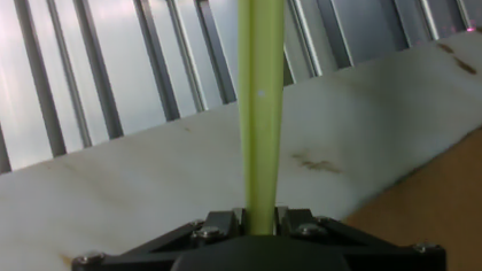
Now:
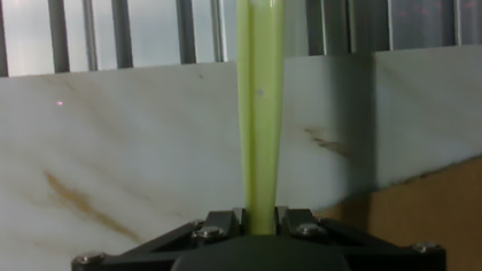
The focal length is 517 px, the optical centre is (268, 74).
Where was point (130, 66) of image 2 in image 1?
[120, 134]
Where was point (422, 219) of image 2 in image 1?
[422, 215]
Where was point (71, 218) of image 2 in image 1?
out of view
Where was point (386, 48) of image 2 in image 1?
[347, 65]
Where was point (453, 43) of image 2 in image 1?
[406, 46]
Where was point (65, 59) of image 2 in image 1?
[60, 141]
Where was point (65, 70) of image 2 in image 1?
[62, 152]
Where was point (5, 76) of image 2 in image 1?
[6, 170]
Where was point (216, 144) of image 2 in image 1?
[213, 188]
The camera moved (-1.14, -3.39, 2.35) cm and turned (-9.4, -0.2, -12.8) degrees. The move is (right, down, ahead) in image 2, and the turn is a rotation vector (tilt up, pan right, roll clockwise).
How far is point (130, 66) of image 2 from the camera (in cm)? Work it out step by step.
Same point in image 1: (120, 134)
Lens distortion: small
Without the rotation = (120, 134) rotated by (9.4, 0.2, 12.8) degrees = (122, 16)
Shift in y = 16 - 66 = -50 px
Pixels from centre = 16 - 74 = -58 px
Depth = (focal length · move down - pixels from centre · move ahead) / shift = (517 · (-3.39) - (-58) · 2.35) / (-50) = (-1752.63 - (-136.3)) / (-50) = -1616.33 / (-50) = 32.3 cm
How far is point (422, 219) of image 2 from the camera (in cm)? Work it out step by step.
Same point in image 1: (422, 215)
Lens distortion: small
Without the rotation = (422, 215) rotated by (9.4, 0.2, 12.8) degrees = (394, 157)
Shift in y = 157 - 219 = -62 px
Pixels from centre = 157 - 74 = 83 px
Depth = (focal length · move down - pixels from centre · move ahead) / shift = (517 · (-3.39) - 83 · 2.35) / (-62) = (-1752.63 - 195.05) / (-62) = -1947.68 / (-62) = 31.4 cm
